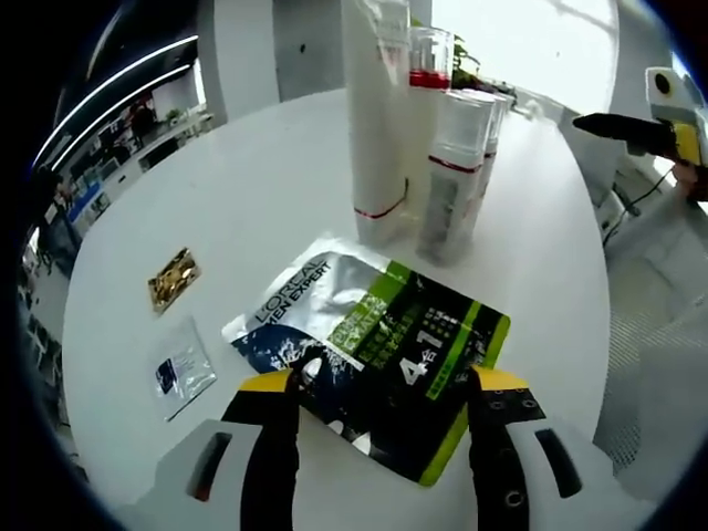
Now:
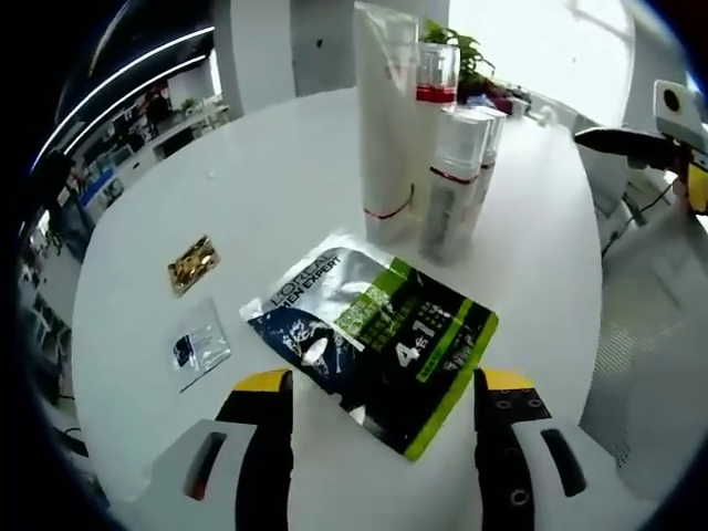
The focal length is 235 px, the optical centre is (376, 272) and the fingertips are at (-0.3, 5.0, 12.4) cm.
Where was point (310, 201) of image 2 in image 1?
[295, 205]
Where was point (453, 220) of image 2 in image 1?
[456, 215]
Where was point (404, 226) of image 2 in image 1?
[398, 225]
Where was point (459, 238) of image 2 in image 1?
[461, 235]
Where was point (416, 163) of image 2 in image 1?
[410, 154]
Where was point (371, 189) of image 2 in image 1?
[362, 186]
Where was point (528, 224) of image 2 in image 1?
[519, 218]
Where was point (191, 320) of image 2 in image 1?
[173, 342]
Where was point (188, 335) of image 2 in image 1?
[170, 359]
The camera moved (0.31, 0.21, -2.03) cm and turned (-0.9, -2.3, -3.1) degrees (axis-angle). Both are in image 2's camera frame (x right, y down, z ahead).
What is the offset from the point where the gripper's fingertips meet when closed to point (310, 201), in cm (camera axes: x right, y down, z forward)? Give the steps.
In image 1: (295, 205)
Lens distortion: small
Corrected for the turn = (295, 205) rotated by (0.9, 2.3, 3.1) degrees = (309, 198)
Disparity in y = 198 - 201 = -3 px, too small to triangulate
Depth by eye ≈ 25.0 cm
Right of the camera ≈ -7.5 cm
Down from the camera ≈ -8.0 cm
Offset = (right, down, depth) - fingertips = (-7.5, -8.0, 25.0) - (-0.3, 5.0, 12.4) = (-7.2, -13.0, 12.6) cm
Between the fingers? no
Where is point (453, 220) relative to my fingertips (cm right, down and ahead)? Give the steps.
In image 1: (456, 215)
Lens distortion: too large to triangulate
Depth by eye ≈ 15.1 cm
Right of the camera ≈ 5.2 cm
Down from the camera ≈ -3.5 cm
Offset = (right, down, depth) - fingertips = (5.2, -3.5, 15.1) - (-0.3, 5.0, 12.4) = (5.5, -8.5, 2.7) cm
Between the fingers? no
